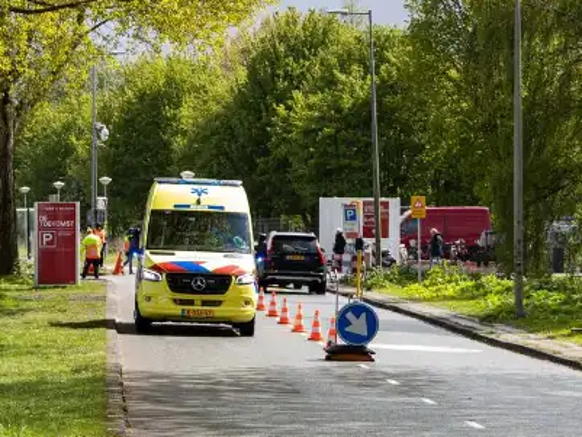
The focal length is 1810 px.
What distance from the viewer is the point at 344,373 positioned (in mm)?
22819

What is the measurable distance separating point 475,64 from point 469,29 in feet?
10.0

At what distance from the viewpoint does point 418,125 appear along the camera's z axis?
77572mm

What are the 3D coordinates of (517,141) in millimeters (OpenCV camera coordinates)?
(4419, -1501, 35485)

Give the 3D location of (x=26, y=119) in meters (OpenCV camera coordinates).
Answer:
(-8.66, -3.24, 59.10)

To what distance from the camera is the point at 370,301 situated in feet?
151

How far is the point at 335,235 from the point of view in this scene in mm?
61102

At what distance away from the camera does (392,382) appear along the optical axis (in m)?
21.7

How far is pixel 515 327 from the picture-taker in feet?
111

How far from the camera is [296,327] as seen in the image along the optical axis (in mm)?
32745

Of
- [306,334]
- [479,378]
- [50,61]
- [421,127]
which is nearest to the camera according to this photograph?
[479,378]

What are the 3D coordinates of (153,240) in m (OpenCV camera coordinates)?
(-2.40, 0.38, 31.46)

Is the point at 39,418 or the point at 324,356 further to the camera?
the point at 324,356

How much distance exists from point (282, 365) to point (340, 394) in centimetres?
441

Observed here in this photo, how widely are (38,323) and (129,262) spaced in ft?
148

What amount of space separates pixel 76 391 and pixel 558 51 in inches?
1168

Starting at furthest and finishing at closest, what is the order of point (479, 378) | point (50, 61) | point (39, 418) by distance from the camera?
point (50, 61), point (479, 378), point (39, 418)

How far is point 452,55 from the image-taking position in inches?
2074

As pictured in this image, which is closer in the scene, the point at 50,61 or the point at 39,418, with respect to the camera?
the point at 39,418

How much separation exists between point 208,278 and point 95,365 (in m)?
9.11

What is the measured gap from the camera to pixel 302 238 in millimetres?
50061

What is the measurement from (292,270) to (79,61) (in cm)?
875

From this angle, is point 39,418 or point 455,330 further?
point 455,330
